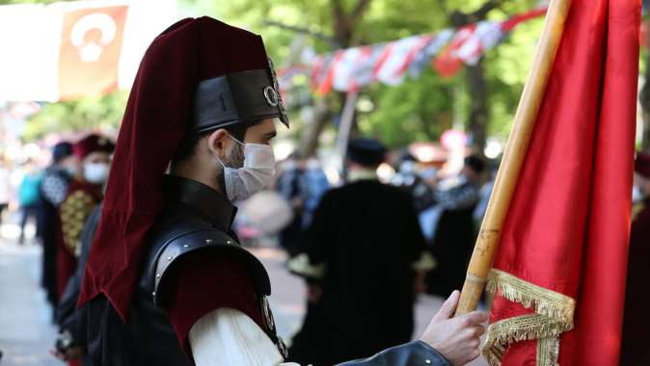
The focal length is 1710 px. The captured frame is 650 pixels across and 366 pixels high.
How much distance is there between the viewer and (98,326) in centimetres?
459

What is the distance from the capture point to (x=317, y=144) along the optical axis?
4900 cm

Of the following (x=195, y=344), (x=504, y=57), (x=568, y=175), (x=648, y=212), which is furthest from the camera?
(x=504, y=57)

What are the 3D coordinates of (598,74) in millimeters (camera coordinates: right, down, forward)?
(746, -296, 4652)

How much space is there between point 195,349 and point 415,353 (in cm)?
53

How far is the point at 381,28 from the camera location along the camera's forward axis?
149ft

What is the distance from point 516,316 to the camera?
479cm

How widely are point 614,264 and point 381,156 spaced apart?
27.4 ft

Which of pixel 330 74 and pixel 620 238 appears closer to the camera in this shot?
pixel 620 238

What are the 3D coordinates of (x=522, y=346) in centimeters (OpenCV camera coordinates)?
(56, 47, 486)

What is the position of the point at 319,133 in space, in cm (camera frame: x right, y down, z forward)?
(-15, -143, 4900)

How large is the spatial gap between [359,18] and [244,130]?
38.5 m

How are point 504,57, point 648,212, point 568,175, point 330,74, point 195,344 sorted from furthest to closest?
1. point 504,57
2. point 330,74
3. point 648,212
4. point 568,175
5. point 195,344

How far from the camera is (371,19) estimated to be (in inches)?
1793

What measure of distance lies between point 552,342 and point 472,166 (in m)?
17.5

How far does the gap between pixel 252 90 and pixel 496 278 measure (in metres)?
0.88

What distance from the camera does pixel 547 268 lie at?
4.62m

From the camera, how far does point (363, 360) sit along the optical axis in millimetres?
4031

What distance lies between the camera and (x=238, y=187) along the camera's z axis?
4656 millimetres

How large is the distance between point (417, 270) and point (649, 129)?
288 inches

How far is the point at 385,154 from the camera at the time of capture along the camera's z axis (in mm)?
13219

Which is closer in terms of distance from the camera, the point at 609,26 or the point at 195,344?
the point at 195,344
